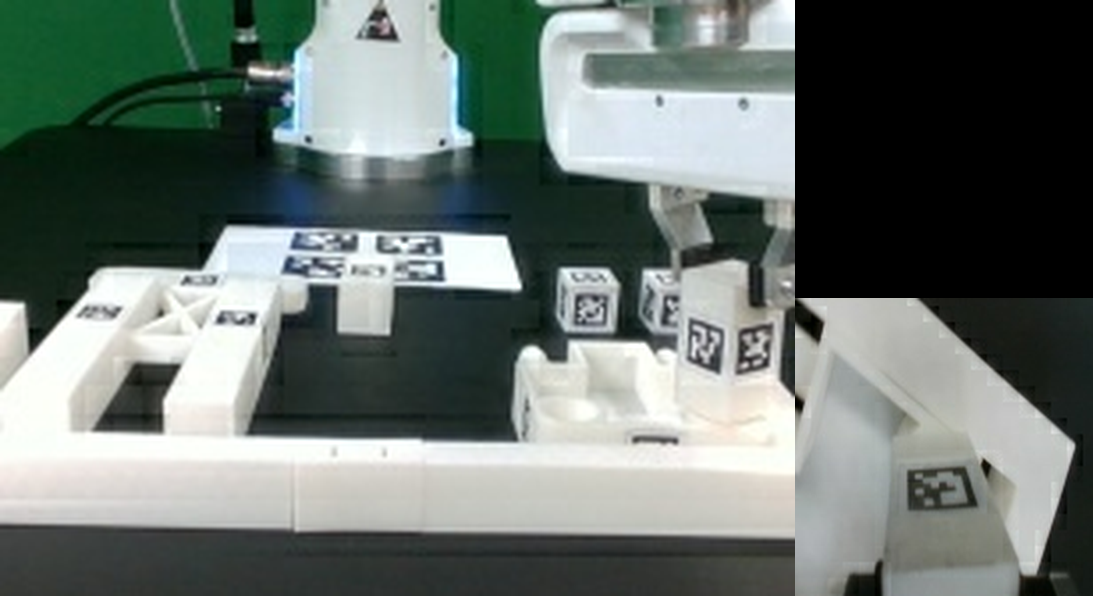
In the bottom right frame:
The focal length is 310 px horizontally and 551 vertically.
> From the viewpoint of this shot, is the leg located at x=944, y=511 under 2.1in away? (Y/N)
N.
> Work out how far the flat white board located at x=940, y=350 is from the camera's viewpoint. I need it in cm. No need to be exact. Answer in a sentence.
The flat white board located at x=940, y=350 has a depth from the camera of 13cm.
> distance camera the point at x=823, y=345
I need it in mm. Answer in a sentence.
From the viewpoint of this photo, the point at x=823, y=345 is 120mm away.
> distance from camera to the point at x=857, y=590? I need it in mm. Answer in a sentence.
The range from the camera to the point at x=857, y=590 is 78mm.
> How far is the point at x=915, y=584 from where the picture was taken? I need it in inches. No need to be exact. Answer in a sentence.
The point at x=915, y=584 sits 3in from the camera.
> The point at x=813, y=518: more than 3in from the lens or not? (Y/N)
Y.
